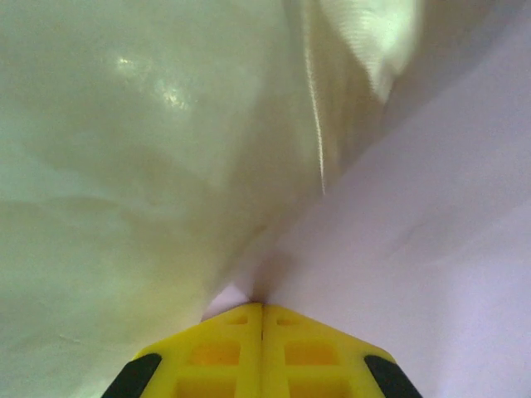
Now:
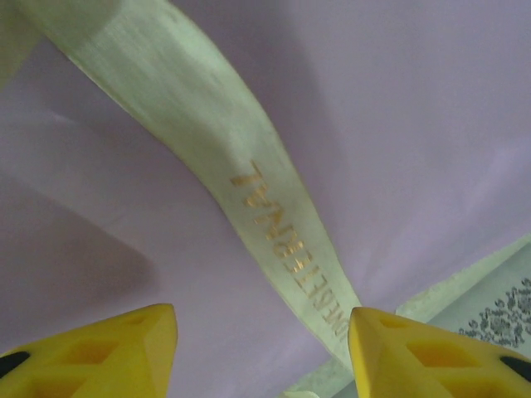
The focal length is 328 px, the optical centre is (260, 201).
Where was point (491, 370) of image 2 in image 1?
on the gripper
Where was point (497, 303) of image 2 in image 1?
out of view
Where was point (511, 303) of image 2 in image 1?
out of view
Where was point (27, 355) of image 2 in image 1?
on the gripper
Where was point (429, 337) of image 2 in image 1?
on the gripper
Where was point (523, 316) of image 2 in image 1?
out of view
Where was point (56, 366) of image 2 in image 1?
on the gripper
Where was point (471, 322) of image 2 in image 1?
out of view
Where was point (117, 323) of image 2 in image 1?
on the gripper
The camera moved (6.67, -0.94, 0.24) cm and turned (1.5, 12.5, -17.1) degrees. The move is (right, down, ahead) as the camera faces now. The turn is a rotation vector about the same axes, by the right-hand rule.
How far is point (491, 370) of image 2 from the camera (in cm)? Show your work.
In image 1: it moves with the camera, so can't triangulate
Depth ≈ 5.9 cm
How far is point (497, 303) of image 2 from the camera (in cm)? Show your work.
In image 1: out of view, so can't triangulate
Depth ≈ 58.7 cm
